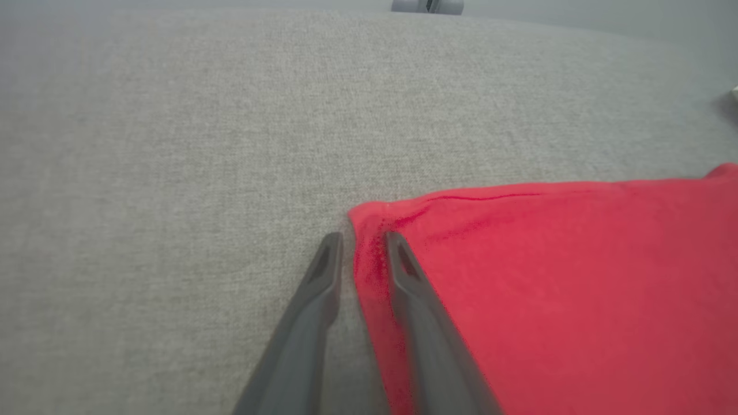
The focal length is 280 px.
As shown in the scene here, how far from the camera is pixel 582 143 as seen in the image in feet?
0.48

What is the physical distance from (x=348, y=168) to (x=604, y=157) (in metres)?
0.13

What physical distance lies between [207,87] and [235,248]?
0.08 meters

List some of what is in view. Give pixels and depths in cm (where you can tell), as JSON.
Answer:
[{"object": "garment", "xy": [577, 277], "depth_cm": 10.5}, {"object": "small grey fixture", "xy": [426, 6]}]

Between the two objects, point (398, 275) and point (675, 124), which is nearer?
point (398, 275)

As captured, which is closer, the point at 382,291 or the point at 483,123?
the point at 382,291

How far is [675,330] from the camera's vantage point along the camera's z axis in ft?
0.33

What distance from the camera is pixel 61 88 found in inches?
4.71

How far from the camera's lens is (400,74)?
0.496 feet

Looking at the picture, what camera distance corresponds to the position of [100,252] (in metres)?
0.09

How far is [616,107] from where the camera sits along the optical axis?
0.17 metres

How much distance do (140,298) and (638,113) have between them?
0.27m

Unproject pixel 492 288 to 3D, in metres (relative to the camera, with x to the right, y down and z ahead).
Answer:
(0.043, 0.024, 0.099)

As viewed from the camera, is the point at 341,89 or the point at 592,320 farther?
the point at 341,89

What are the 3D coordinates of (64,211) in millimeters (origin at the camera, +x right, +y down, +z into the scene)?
(-107, -3, 95)

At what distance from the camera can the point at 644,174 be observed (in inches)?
5.59

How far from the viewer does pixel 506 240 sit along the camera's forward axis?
0.356 ft

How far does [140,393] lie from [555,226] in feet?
0.50
